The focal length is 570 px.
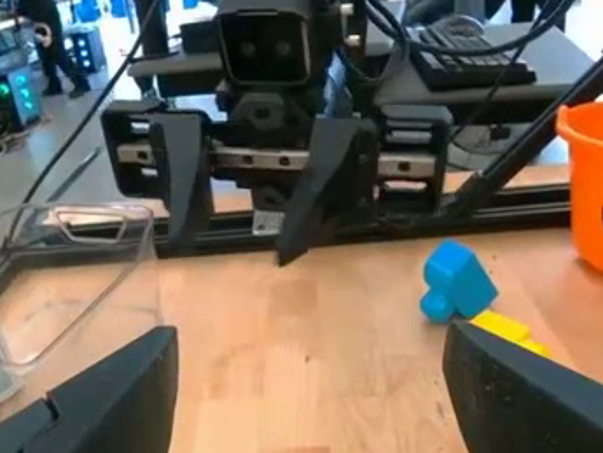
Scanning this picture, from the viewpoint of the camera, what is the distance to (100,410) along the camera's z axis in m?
0.07

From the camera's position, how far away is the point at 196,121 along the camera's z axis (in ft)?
0.92

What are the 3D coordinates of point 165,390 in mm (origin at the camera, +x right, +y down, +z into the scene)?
(-23, 28, 93)

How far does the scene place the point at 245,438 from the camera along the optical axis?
15.39 inches

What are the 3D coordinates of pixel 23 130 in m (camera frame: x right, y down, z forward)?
(-2.295, -0.794, 4.508)

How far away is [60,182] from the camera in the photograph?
344.1 cm

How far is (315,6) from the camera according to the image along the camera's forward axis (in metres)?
0.27

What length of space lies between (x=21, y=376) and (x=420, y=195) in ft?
1.19

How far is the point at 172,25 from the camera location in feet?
3.35

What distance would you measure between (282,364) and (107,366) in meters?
0.39

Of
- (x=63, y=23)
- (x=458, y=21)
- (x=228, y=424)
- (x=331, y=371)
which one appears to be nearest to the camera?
(x=228, y=424)

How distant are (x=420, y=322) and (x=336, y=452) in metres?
0.16

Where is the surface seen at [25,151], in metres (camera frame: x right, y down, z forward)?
(-2.086, -0.568, 4.123)

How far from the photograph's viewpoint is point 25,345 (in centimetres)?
50.5

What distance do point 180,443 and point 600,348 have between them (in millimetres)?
325

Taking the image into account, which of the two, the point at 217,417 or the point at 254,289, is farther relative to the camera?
the point at 254,289

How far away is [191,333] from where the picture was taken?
50.5 centimetres

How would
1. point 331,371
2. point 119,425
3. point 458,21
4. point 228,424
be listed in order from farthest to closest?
point 458,21 → point 331,371 → point 228,424 → point 119,425

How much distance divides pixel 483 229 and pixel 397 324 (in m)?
0.19

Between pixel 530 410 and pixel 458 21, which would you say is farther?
pixel 458 21

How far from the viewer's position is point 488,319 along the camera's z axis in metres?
0.44

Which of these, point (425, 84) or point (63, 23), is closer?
point (425, 84)

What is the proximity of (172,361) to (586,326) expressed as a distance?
0.46 m
